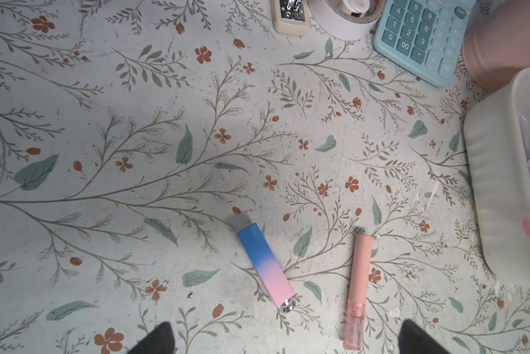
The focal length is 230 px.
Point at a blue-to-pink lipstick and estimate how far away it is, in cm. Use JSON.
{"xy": [266, 268], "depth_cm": 19.5}
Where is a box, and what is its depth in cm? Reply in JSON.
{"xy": [501, 197], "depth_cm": 24.7}
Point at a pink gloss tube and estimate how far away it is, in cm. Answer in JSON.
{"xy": [357, 289], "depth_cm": 22.8}
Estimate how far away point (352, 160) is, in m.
0.255
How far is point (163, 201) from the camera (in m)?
0.199
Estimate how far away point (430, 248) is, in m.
0.268
